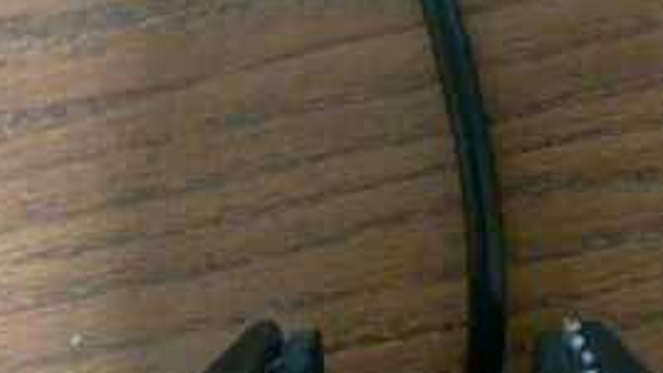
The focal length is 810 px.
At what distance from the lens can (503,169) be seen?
0.099 metres

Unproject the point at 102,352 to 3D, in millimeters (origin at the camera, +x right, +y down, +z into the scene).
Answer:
(-30, 22, 116)

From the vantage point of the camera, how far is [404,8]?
0.101 metres

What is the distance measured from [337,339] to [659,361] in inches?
1.57

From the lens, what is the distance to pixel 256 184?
10.8 centimetres

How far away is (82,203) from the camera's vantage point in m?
0.115

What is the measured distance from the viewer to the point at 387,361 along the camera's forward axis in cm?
10.5

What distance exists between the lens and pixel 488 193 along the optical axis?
9.8 centimetres

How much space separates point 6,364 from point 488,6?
3.22 inches

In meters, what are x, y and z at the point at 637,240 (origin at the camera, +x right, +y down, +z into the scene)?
(0.037, 0.007, 0.096)

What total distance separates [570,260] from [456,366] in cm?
2.0

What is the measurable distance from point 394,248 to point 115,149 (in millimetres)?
40

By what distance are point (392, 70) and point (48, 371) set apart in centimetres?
6.3

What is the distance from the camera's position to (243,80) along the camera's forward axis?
0.107 metres

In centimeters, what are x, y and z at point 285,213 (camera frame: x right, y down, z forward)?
(-0.6, 0.3, 10.7)

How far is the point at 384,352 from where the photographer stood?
0.105 m

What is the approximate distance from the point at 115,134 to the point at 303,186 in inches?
1.07

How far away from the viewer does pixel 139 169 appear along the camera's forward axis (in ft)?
0.368
